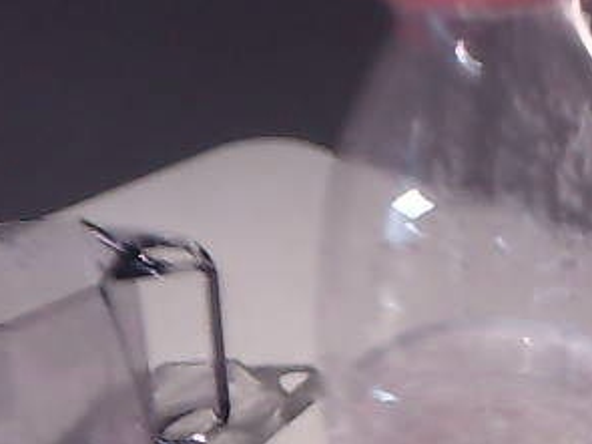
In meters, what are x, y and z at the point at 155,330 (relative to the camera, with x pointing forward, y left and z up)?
(0.474, 0.072, -0.056)

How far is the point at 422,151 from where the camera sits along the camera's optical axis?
0.446 ft

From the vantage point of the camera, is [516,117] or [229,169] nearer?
[516,117]

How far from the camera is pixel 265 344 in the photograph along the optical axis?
0.447 metres

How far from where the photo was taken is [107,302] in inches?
11.89

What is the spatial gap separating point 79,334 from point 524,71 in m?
0.205

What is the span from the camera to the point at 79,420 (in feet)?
1.015

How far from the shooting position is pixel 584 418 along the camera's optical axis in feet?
0.445

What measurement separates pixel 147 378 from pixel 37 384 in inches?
1.94

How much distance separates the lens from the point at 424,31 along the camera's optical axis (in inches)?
5.21

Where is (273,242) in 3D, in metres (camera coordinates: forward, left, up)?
(0.555, 0.013, -0.012)

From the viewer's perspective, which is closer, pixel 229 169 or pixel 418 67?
pixel 418 67

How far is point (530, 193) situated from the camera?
0.130 meters

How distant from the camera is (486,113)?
0.130 meters

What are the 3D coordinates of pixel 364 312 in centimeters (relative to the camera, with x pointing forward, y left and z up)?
(14.6, -1.1, -1.5)

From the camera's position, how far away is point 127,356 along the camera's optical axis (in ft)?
1.043

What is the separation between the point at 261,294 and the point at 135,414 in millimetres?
174

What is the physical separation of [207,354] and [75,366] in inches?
5.81

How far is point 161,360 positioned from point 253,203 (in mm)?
185

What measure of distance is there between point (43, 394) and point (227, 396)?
12.0cm

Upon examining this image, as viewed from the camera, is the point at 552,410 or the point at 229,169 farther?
the point at 229,169
